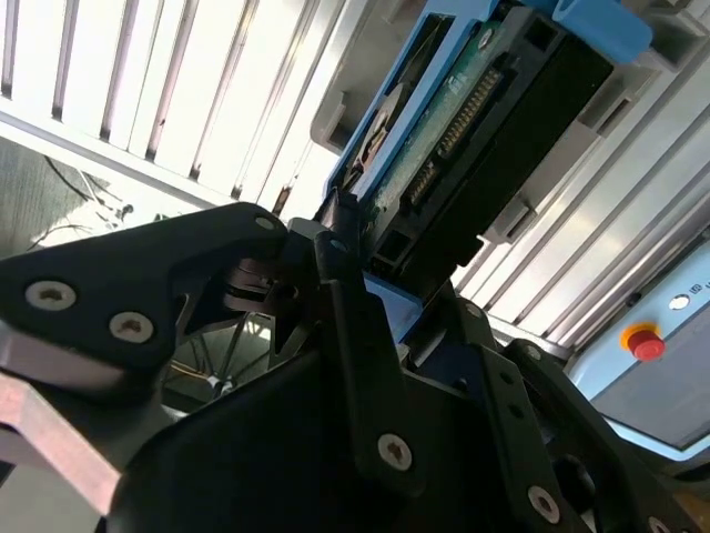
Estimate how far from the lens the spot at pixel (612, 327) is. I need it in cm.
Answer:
44.1 cm
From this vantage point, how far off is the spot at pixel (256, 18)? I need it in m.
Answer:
0.329 m
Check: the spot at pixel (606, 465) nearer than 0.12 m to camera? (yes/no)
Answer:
yes
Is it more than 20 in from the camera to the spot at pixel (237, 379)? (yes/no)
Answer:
yes
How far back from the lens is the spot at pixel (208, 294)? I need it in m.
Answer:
0.102 m
